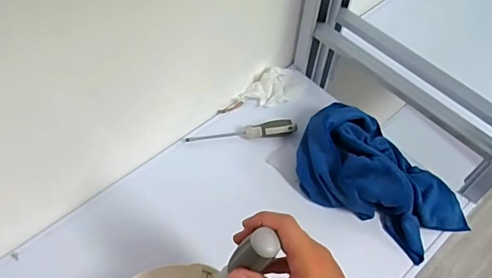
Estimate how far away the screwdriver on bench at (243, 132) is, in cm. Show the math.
Endpoints: (186, 142), (296, 124)
Real size ≈ 18.6 cm
Size in the image = √((296 - 186)² + (142 - 124)²) = 111 px
Focal length ≈ 430 px
Depth = focal length · real size / size in the image = 430 · 18.6 / 111 = 72.1 cm
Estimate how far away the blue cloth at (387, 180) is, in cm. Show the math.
Endpoints: (327, 106), (464, 231)
Real size ≈ 28.2 cm
Size in the image = √((464 - 327)² + (231 - 106)²) = 185 px
Depth = focal length · real size / size in the image = 430 · 28.2 / 185 = 65.5 cm
